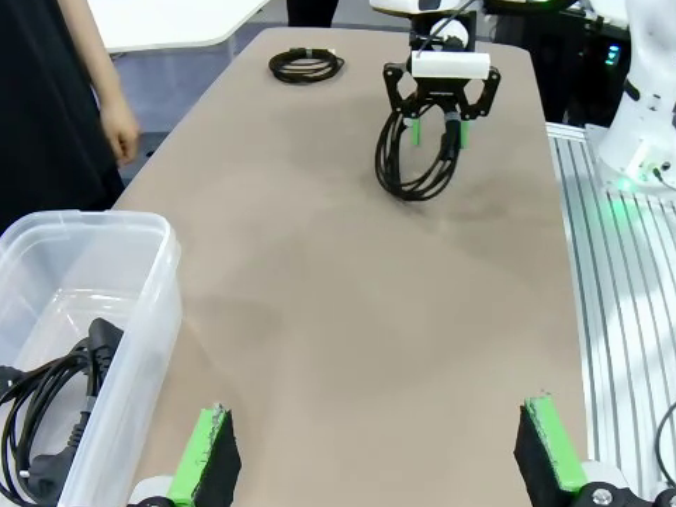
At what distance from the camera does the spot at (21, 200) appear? It's roughly 63.7 cm from the lens.
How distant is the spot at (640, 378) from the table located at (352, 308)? About 42.6 cm apart.
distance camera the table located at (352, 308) 52.3 cm from the camera.
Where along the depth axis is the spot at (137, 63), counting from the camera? Roughly 302.4 cm.
